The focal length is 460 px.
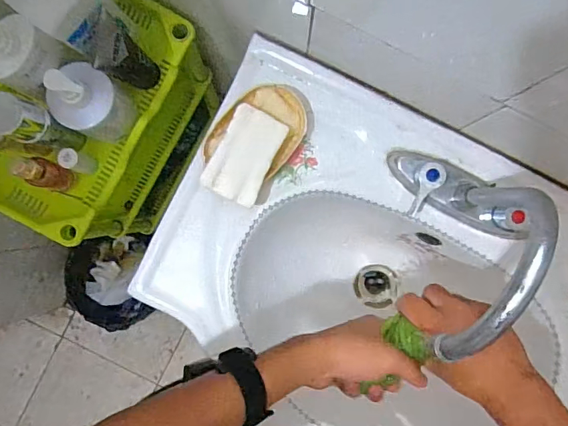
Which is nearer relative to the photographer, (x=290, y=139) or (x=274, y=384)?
(x=274, y=384)

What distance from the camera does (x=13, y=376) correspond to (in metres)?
1.267

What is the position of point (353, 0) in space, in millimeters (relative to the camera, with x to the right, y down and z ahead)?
(80, -243, 522)

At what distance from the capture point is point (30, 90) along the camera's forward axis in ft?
1.675

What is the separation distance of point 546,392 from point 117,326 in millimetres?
1002

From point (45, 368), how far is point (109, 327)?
12.50 inches

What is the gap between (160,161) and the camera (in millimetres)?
814

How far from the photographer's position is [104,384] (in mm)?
1327

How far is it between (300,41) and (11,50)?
0.995 feet

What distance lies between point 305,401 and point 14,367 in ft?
3.484

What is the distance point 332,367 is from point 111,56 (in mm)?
413

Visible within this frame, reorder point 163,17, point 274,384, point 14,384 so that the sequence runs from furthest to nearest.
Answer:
point 14,384 → point 163,17 → point 274,384

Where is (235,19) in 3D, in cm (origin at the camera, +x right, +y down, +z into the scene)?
(-5.8, -23.1, 54.3)

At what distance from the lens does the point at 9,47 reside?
1.473 feet

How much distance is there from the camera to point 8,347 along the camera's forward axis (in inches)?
48.89

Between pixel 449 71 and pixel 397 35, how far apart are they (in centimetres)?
7.6

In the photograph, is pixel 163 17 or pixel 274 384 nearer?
pixel 274 384

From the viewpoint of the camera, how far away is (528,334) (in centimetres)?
56.1

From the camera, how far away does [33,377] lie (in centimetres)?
128.1

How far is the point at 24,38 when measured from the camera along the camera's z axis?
1.513ft

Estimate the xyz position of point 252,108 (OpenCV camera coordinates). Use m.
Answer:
(-0.035, -0.115, 0.502)

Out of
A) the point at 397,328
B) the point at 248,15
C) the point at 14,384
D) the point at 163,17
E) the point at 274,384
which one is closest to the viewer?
the point at 274,384

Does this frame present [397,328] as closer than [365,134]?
Yes
